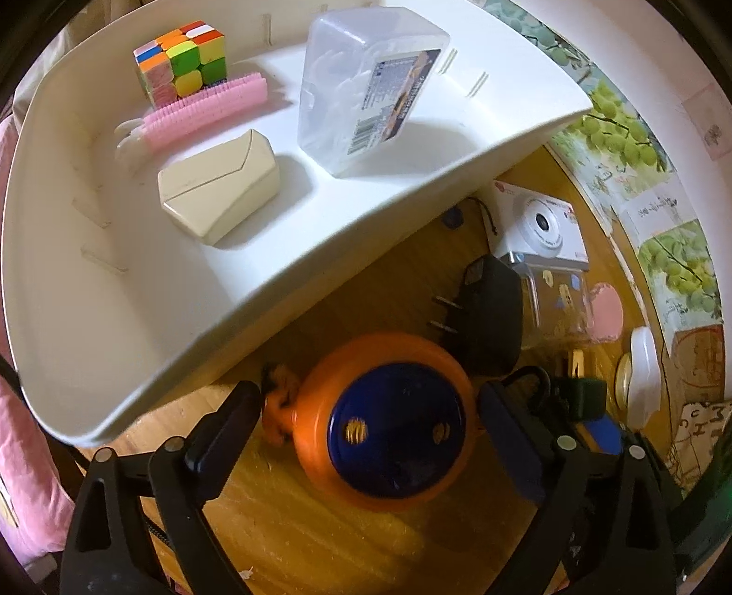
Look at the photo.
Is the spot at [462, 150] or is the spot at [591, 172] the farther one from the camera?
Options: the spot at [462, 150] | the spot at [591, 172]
the spot at [591, 172]
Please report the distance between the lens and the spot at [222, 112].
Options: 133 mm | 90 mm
133 mm
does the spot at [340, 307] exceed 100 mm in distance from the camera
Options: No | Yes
Yes
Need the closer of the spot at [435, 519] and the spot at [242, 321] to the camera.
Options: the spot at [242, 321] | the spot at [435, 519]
the spot at [242, 321]
